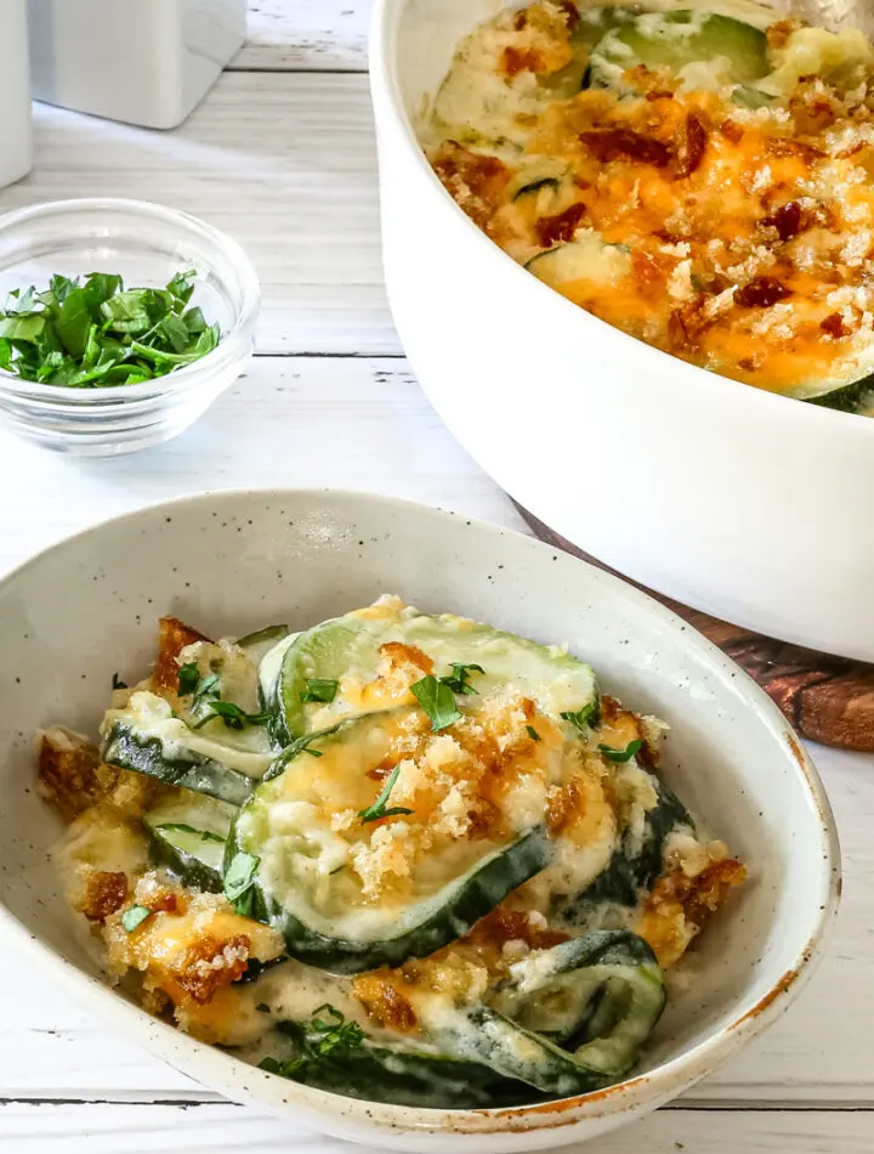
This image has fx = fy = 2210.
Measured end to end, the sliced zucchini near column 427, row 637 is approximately five centimetres.
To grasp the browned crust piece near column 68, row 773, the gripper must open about one centimetre.
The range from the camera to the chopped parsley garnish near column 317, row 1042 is thirty-three centimetres.
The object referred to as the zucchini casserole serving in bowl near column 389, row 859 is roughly eleven centimetres long.
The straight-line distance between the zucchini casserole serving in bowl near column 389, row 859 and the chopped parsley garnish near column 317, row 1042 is three centimetres.
